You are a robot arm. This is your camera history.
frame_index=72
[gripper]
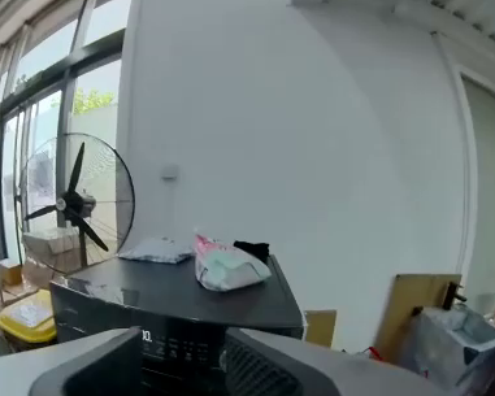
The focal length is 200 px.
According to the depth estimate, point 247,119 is 1186 millimeters from the camera.
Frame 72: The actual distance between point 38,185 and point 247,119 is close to 2522 millimeters.
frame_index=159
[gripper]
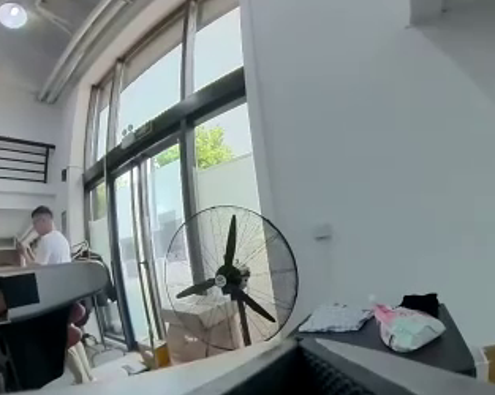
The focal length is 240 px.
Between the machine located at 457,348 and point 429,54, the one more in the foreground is the machine located at 457,348.
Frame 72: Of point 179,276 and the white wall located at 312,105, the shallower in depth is point 179,276.
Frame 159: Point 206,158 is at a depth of 2556 millimeters.
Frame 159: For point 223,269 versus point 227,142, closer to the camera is point 223,269.
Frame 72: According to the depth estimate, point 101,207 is 1128 millimeters from the camera.
